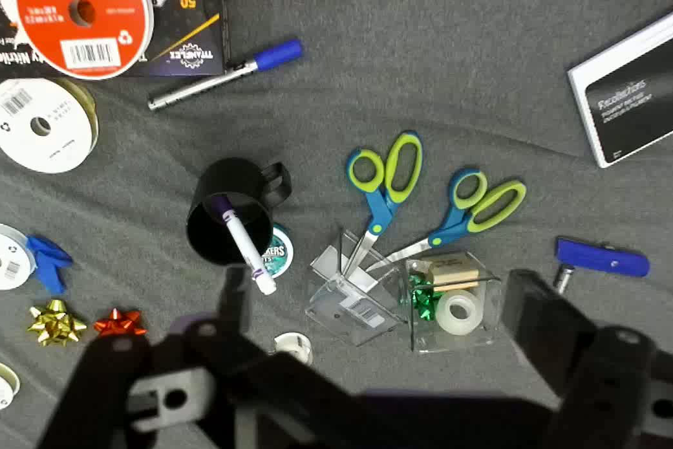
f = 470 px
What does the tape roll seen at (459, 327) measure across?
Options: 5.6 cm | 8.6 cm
5.6 cm
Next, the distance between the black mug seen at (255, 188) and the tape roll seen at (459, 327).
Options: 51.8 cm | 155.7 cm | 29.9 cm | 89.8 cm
29.9 cm
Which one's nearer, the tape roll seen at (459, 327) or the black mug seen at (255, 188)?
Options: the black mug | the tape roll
the black mug
